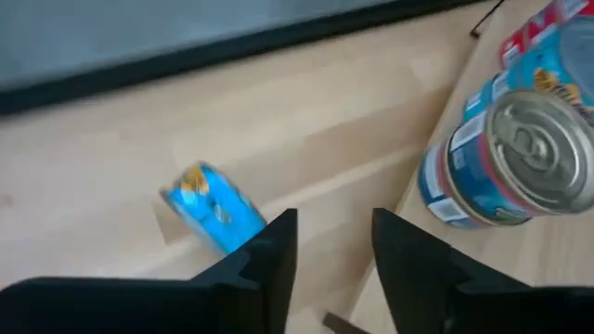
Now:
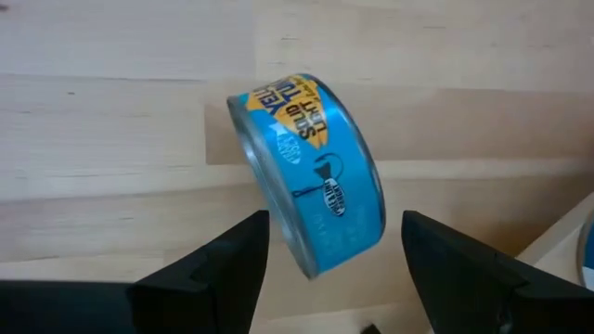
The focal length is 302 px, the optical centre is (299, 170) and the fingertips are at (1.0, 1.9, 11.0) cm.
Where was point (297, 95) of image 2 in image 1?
[190, 174]
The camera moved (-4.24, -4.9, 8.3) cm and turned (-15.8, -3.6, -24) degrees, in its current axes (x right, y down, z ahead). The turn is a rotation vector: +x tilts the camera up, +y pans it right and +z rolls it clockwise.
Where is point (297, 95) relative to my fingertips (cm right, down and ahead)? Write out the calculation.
Same point in image 1: (190, 174)
Lens distortion: small
Corrected for the turn = (190, 174) rotated by (15.8, 3.6, 24) degrees = (231, 49)
Disparity in x = 231 - 297 = -66 px
Pixels from centre = 231 - 299 = -68 px
Depth = (focal length * move right - pixels from centre * move ahead) / disparity = (302 * (-4.24) - (-68) * 8.3) / (-66) = (-1280.48 - (-564.4)) / (-66) = -716.08 / (-66) = 10.8 cm
Right of the camera = (x - centre x) * depth / focal length = (297 - 299) * 10.8 / 302 = -0.1 cm
Down from the camera = (y - centre y) * depth / focal length = (95 - 170) * 10.8 / 302 = -2.7 cm
Offset = (right, down, depth) - fingertips = (-0.1, -2.7, 10.8) - (1.0, 1.9, 11.0) = (-1.1, -4.6, -0.2) cm
Is that point where the fingertips would close? no
